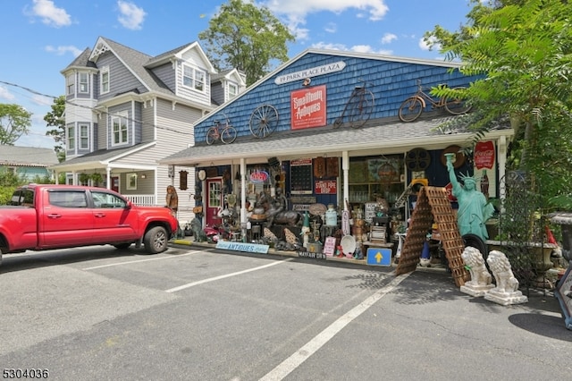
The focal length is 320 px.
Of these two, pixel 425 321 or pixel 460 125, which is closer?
pixel 425 321

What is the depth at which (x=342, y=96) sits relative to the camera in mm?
9945

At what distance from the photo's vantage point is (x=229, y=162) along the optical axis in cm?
1189

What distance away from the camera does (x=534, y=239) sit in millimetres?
5715

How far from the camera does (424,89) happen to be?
28.5 feet

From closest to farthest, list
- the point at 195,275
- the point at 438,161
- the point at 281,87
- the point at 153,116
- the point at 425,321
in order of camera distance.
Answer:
the point at 425,321 < the point at 195,275 < the point at 438,161 < the point at 281,87 < the point at 153,116

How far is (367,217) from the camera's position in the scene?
905 cm

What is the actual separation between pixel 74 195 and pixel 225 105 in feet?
22.2

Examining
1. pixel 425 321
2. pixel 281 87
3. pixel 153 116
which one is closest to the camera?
pixel 425 321

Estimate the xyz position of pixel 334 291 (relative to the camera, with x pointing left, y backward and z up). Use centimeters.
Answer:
(-83, -545, -172)

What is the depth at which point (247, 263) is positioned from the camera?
308 inches

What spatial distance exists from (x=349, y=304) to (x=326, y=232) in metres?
4.30

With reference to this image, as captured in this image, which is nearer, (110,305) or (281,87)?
(110,305)

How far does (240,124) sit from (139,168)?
677cm

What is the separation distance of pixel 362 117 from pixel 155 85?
44.1 ft

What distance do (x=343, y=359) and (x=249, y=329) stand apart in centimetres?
123

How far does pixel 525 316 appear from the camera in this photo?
428cm

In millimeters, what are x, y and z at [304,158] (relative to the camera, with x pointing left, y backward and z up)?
(-616, -10688, 1067)

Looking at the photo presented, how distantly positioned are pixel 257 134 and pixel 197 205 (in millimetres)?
3941

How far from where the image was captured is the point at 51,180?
1007 inches

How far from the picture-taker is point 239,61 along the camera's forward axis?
102ft

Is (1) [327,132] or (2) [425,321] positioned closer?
(2) [425,321]

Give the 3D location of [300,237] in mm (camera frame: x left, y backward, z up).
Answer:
(-446, -9609, -1419)
